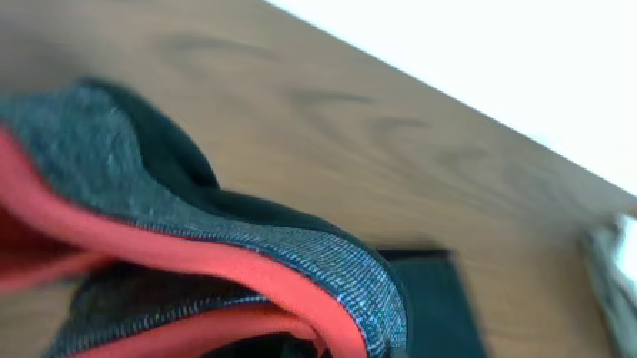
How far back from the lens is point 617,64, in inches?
Maybe 21.1 in.

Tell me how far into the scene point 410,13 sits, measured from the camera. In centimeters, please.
About 46.2 cm.

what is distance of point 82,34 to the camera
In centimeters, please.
I'd say 32.2 cm.

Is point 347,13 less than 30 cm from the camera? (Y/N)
N

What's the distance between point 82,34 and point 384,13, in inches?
It comes to 10.6 in.

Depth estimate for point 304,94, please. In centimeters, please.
It's about 42.4 cm away.

